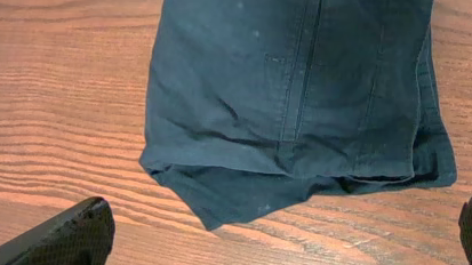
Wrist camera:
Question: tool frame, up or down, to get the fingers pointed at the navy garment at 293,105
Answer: down

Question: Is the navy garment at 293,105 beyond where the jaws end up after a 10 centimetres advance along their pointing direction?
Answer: yep

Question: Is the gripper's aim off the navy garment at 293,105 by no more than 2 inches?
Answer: nope

